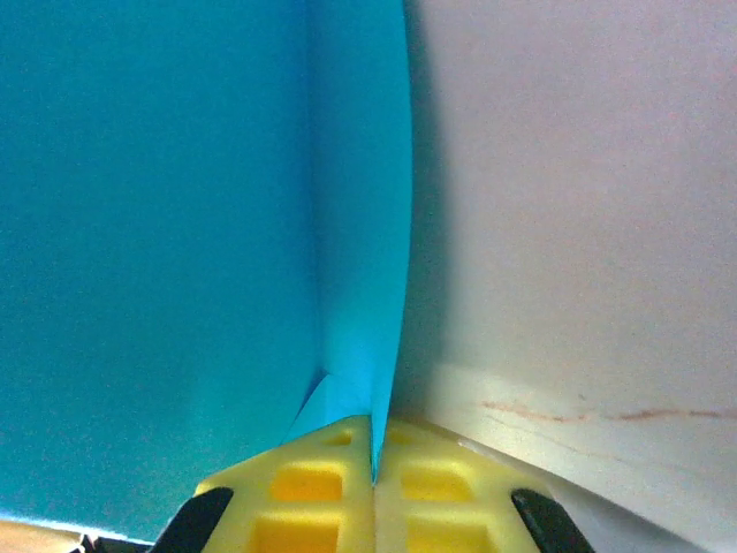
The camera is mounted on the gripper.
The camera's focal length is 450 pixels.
* **camera-to-spot at (228, 133) distance (mm):** 80
* **the spot at (206, 43) depth from viewpoint (mm):** 74
* **d(the spot at (404, 248), the spot at (105, 527)) (mm):** 90
* **the spot at (466, 136) depth estimate (mm):** 56
* **lens-to-spot at (366, 29) distance (mm):** 60
* **the spot at (206, 43) distance from the spot at (228, 133) (mm):** 15
* **the spot at (404, 248) depth from viewpoint (mm):** 69
